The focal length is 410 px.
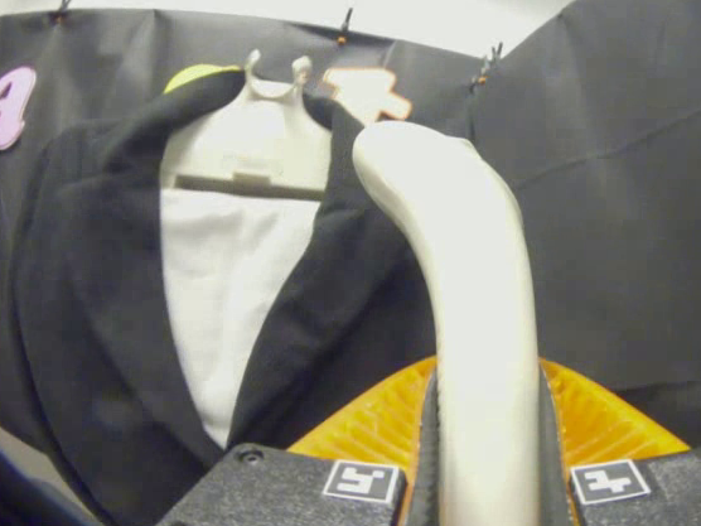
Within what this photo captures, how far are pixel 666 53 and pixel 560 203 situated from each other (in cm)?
31.8

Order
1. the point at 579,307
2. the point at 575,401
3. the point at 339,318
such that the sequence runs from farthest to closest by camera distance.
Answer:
1. the point at 579,307
2. the point at 339,318
3. the point at 575,401

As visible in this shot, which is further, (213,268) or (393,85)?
(393,85)

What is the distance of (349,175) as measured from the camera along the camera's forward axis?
28.0 centimetres

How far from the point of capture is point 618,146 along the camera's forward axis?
0.445 metres

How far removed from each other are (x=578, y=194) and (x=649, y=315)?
244 millimetres

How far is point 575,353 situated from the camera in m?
0.517

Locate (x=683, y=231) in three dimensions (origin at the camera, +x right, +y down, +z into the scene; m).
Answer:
(0.374, -0.027, 0.349)

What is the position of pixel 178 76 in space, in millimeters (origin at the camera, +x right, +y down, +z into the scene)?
(-404, -402, 717)

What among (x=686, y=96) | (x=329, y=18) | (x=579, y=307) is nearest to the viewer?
(x=686, y=96)

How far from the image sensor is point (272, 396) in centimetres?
23.0

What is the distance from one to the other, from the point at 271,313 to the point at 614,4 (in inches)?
27.40

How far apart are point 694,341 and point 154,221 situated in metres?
0.536

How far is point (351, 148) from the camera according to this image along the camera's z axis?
29.1cm

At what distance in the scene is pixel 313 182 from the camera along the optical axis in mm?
296

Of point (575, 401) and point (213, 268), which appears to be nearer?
point (575, 401)

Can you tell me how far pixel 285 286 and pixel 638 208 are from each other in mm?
440

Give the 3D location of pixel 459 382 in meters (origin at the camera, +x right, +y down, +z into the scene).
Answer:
(0.028, 0.040, 0.108)

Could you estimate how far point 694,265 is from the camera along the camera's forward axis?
0.337m

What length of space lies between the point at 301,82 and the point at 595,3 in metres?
0.570

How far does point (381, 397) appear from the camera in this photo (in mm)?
117

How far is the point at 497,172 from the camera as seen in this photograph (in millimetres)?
770

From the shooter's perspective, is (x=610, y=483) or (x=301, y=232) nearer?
(x=610, y=483)
